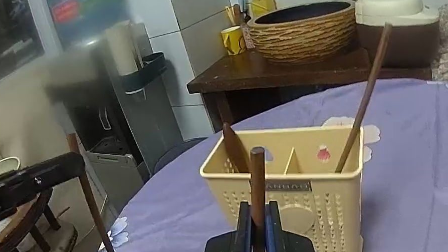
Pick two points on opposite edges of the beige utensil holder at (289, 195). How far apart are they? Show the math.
True span ≈ 13.5 cm
Edge pixels: (211, 193), (362, 201)
Span in the image = √((362 - 211)² + (201 - 193)²) = 151 px
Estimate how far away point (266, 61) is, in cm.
103.9
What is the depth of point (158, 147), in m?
1.15
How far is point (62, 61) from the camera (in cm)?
91.3
